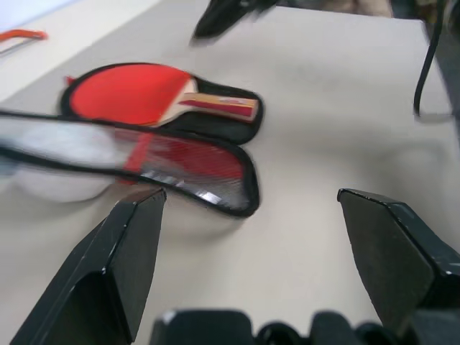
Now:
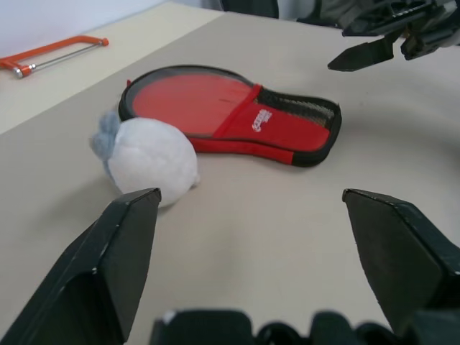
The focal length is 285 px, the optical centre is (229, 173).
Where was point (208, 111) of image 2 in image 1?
[146, 102]
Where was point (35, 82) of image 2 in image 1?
out of view
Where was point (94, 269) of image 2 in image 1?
on the gripper
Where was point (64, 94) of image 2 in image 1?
[2, 94]
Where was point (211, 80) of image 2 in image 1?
[150, 71]
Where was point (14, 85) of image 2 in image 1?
out of view
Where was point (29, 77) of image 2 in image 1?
out of view
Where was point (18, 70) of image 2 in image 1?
out of view
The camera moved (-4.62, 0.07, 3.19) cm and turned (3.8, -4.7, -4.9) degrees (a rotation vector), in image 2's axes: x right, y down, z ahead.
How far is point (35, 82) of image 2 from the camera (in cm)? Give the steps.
Same point in image 1: out of view, so can't triangulate
Depth by eye ~ 43.3 cm
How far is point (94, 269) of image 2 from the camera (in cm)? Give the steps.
Same point in image 1: it moves with the camera, so can't triangulate
Depth by eye ~ 5.8 cm
